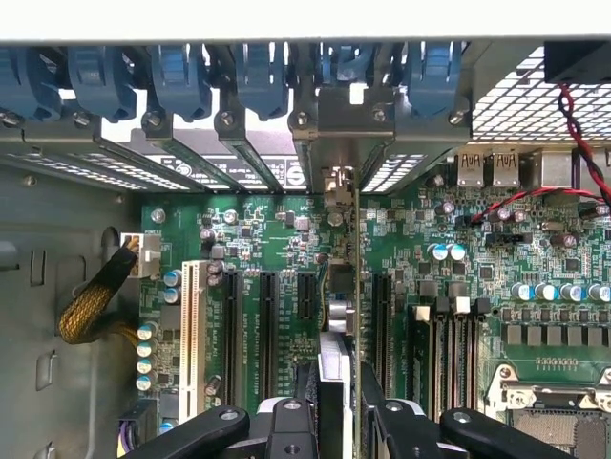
At which pixel can you see a small metal bracket, and how far away, in centimeters? If something is missing from the image, reply "null".
=> [334, 191], 16.3 centimetres
Work out how far the circuit board at pixel [268, 240] is from the camera's viewpoint. If something is missing from the image, reply "null".
=> 21.2 centimetres
How far apart are the spot at [478, 237] and the spot at [237, 347] in real space, point to point?
=> 14.7 centimetres
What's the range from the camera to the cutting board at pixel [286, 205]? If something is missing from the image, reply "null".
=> null
Point to any slatted slot covers, then give the depth in centimeters. If something is missing from the image, reply "null".
=> [192, 163], 13.7 centimetres
